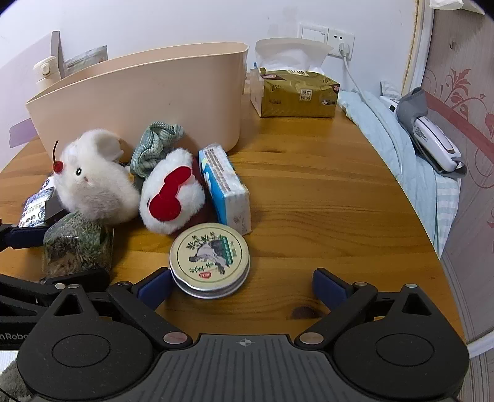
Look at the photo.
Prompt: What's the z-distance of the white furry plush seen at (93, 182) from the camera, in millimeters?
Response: 144 millimeters

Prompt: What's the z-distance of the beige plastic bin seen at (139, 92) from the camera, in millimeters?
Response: 176 millimeters

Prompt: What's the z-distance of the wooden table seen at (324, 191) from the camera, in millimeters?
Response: 223 millimeters

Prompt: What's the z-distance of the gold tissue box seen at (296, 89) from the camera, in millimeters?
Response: 307 millimeters

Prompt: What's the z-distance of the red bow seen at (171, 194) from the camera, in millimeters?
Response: 140 millimeters

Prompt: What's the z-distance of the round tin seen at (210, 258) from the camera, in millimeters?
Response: 131 millimeters

